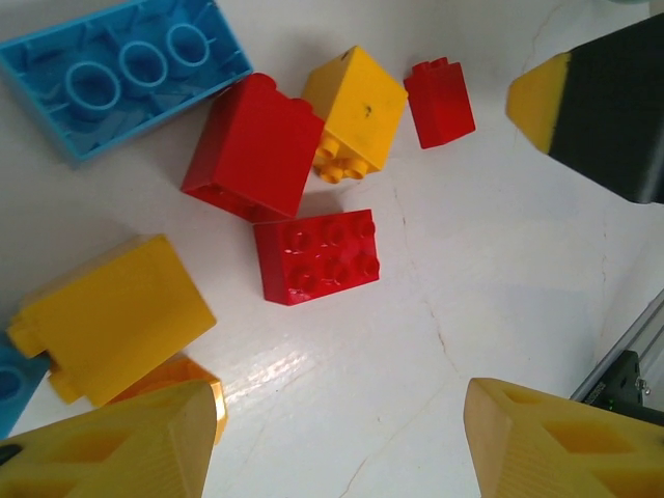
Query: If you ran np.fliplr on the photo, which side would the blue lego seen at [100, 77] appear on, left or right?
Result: right
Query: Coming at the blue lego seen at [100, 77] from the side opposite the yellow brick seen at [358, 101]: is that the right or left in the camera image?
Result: left
